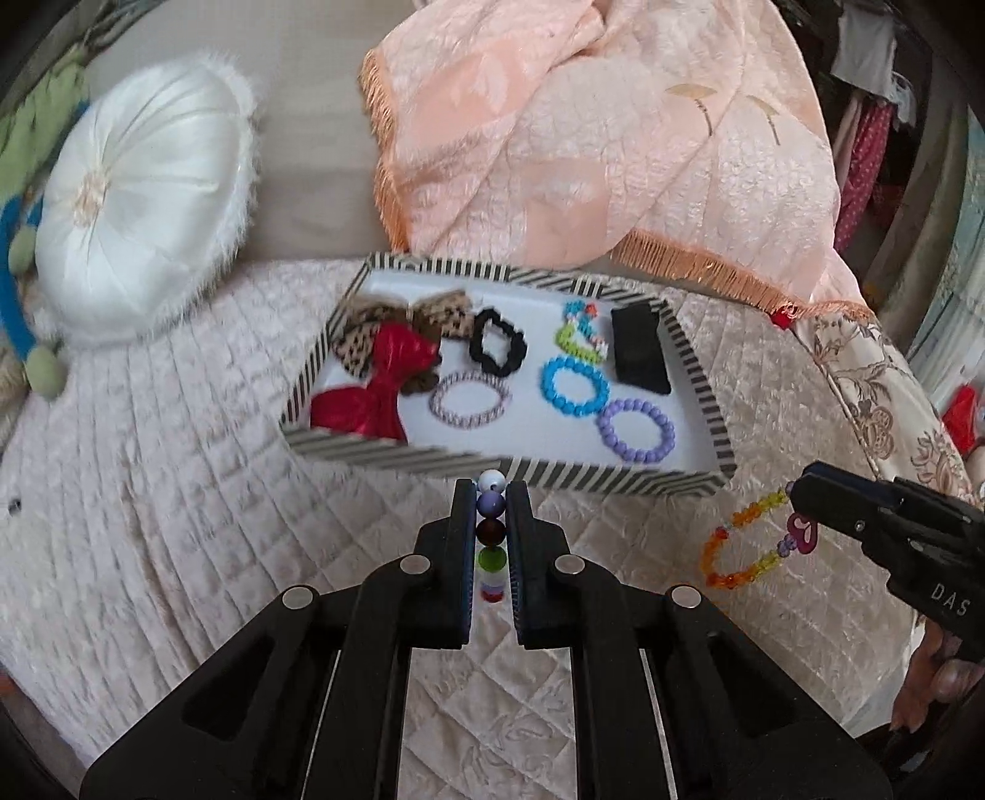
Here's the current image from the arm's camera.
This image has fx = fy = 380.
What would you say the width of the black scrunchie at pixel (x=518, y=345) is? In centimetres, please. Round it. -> 5
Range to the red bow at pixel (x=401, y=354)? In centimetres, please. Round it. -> 27
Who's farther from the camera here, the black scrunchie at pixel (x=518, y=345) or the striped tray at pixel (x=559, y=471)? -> black scrunchie
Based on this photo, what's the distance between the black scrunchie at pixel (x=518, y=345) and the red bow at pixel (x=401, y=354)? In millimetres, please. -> 111
